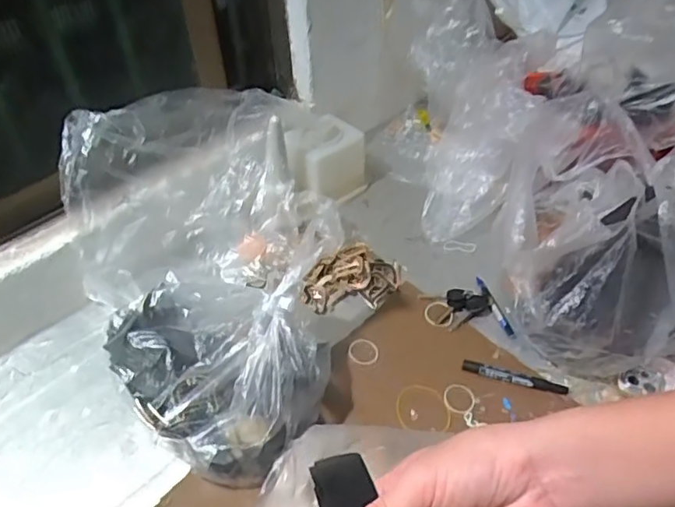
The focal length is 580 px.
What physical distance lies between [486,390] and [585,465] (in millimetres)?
449

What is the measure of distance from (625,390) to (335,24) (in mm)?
767

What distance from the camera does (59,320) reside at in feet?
2.820

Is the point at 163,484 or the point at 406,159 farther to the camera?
the point at 406,159

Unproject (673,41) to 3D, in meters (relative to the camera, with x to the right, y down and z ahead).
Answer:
(0.497, -0.313, 0.851)

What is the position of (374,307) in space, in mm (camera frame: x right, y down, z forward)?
(55, 79, 843)

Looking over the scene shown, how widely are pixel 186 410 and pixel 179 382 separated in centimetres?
3.8

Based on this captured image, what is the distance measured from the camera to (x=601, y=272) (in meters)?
0.657

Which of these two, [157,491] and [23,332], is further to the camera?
[23,332]

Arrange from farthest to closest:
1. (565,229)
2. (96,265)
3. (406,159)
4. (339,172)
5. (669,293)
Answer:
1. (406,159)
2. (339,172)
3. (96,265)
4. (669,293)
5. (565,229)

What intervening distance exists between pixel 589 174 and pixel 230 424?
1.958 feet

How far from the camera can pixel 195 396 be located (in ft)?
2.187

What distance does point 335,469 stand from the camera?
1.265 feet

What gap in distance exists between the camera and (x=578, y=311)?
66.3 cm

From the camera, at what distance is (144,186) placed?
32.70 inches

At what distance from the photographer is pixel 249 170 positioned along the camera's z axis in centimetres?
89.0

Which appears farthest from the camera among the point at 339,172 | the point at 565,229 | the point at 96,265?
the point at 339,172

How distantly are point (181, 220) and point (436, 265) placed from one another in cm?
40.6

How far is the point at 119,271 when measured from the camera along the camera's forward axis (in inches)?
31.98

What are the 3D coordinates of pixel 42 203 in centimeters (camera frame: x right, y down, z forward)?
(-45.5, -7.7, 89.0)

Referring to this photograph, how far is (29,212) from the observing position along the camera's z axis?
888 millimetres

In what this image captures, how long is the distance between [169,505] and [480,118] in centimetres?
67.3

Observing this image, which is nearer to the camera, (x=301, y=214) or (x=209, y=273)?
(x=209, y=273)
